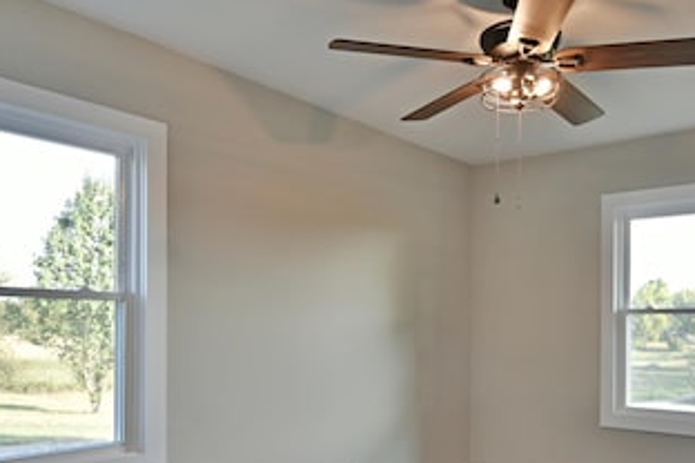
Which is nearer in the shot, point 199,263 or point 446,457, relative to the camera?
point 199,263

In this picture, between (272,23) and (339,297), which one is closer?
(272,23)

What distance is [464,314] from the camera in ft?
15.8

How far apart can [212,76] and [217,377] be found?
1483 mm

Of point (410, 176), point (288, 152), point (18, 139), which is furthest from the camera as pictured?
point (410, 176)

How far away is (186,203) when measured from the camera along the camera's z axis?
332 cm

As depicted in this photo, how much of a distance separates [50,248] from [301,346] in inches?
52.8

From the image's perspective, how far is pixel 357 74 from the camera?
3.42 metres

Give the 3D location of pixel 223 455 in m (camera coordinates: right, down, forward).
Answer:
(-0.61, 1.14, 3.29)

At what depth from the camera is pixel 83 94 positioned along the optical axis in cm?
305

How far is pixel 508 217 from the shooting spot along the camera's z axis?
4735 mm

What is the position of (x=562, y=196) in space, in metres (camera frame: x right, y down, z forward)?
(1.52, -0.24, 4.43)

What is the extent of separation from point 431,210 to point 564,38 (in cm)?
199

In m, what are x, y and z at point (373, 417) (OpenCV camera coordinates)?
(0.17, 1.20, 4.05)

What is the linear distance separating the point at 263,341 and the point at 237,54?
142 cm

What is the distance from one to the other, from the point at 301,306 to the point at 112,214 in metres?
1.09

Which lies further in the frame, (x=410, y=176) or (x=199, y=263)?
(x=410, y=176)

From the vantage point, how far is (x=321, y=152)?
13.0ft

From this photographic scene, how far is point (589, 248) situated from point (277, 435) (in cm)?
238

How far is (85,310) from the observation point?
3044mm

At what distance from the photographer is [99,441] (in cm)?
300

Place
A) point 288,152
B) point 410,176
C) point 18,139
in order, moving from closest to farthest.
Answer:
point 18,139, point 288,152, point 410,176

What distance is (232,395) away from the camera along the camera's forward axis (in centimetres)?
337
